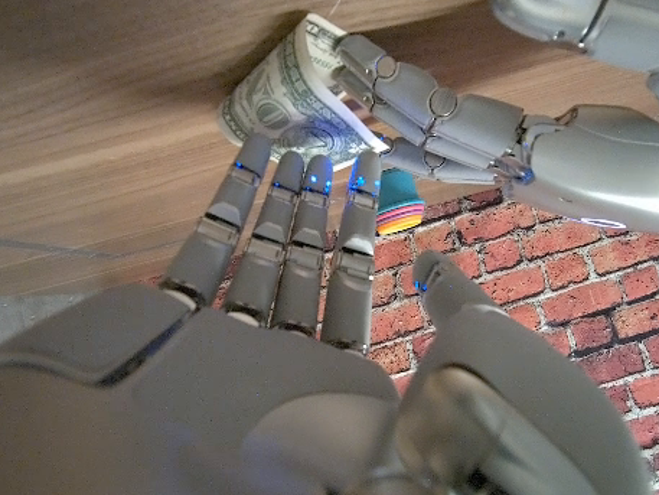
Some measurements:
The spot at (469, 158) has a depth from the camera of 167 mm.
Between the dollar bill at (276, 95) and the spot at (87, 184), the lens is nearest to the dollar bill at (276, 95).
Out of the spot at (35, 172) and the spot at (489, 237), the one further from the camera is the spot at (489, 237).
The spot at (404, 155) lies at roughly 203 mm from the camera.
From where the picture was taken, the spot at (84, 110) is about 163 mm away.
